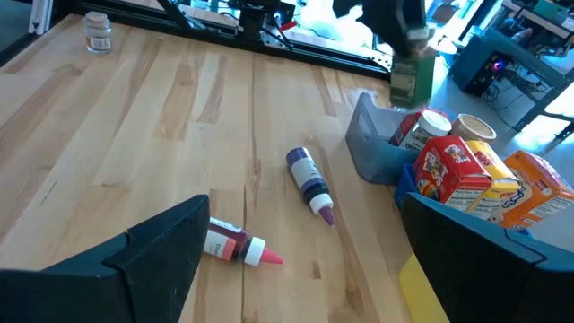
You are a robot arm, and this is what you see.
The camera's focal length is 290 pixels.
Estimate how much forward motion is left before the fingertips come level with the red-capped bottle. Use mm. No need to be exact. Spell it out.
One hundred forty-six millimetres
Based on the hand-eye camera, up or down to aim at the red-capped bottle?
Down
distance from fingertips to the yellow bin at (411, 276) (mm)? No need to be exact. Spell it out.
Two hundred seventy-five millimetres
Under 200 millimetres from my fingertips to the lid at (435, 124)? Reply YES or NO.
NO
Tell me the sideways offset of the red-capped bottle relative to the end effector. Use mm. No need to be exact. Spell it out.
Sixty-three millimetres left
